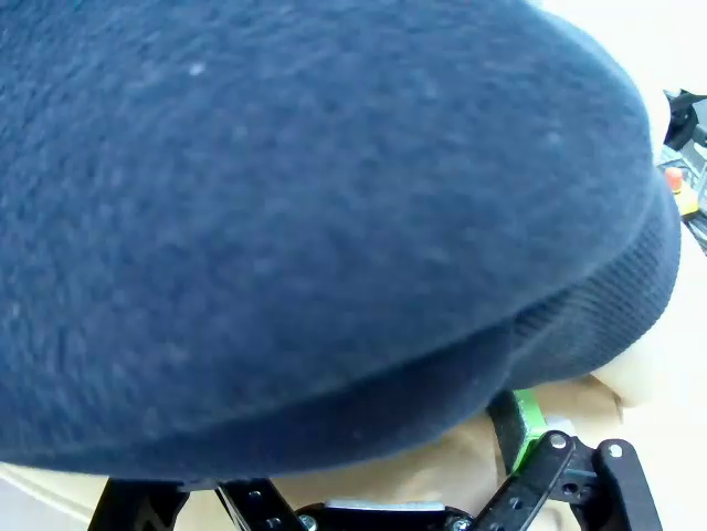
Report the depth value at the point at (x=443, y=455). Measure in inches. ~9 inches.
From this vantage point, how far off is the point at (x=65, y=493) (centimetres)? ~20 centimetres.
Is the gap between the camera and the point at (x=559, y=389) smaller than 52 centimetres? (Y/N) Y.
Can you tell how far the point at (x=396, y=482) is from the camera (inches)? ~9 inches.
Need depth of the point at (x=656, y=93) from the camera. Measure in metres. ~0.43 metres.
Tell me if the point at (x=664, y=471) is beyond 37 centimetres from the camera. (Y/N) N.
